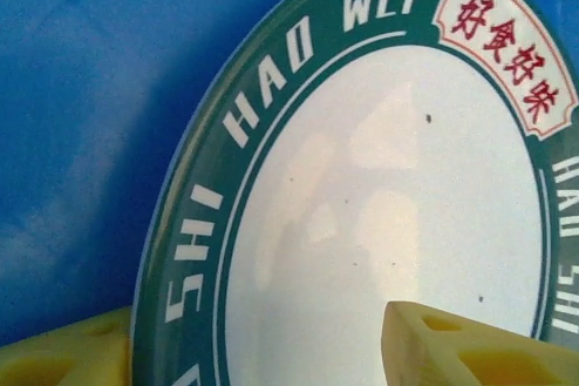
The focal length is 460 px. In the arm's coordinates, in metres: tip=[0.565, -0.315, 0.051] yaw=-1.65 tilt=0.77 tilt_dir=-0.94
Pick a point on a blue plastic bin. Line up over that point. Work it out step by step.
Blue plastic bin: at (67, 11)
Going straight down, the gripper lands at: (253, 318)
Offset right in the image ≈ -0.036 m
Offset up in the image ≈ 0.061 m
Image right, in the arm's axes = (cos(yaw), sin(yaw)) = (cos(-1.65), sin(-1.65)) = (-0.079, -0.997)
Image up, in the arm's axes = (-sin(yaw), cos(yaw)) = (0.997, -0.079)
Move = offset right × image right + offset up × image up = -0.036 × (-0.079, -0.997) + 0.061 × (0.997, -0.079) = (0.064, 0.031) m
Goal = tip + move = (0.565, -0.315) + (0.064, 0.031) = (0.629, -0.284) m
Distance to move = √(0.064² + 0.031²) = 0.071 m
Lined up before the move (within 0.02 m)? 0.071 ≥ 0.02, so no
